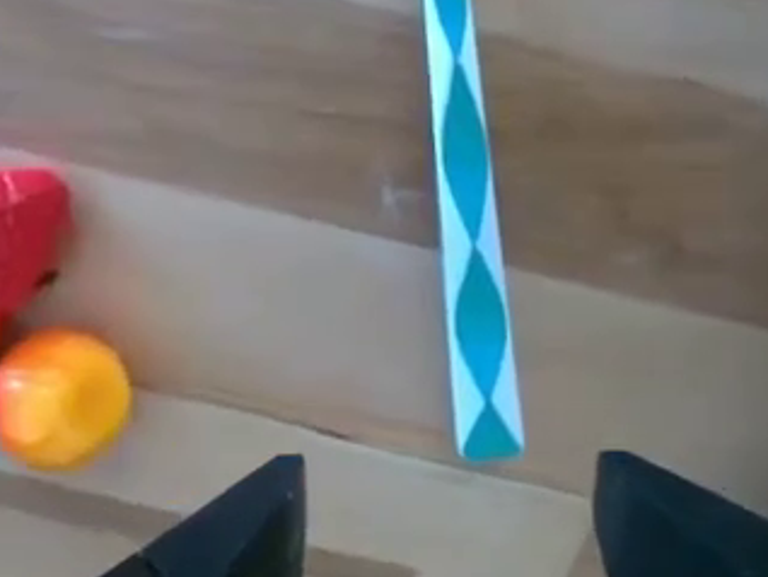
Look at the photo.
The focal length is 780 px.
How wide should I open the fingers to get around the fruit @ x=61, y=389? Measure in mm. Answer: Just about 29 mm.
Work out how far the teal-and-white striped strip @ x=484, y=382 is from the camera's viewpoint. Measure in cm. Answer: About 16.3 cm from the camera.
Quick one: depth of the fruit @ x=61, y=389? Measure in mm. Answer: The fruit @ x=61, y=389 sits about 158 mm away.
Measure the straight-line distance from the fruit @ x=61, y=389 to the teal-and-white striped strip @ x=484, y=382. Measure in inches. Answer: That's roughly 3.4 in.
